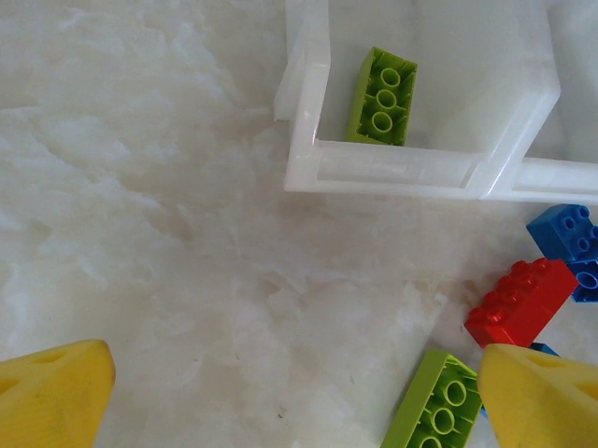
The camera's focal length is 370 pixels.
To line up on the lime green lego at <439, 410>, the camera view shows the gripper should go down.
Of the red lego at <528, 296> and the blue lego at <586, 271>, the manipulator's fingertips sit nearer to the red lego.
The lime green lego at <439, 410> lies to the gripper's right.
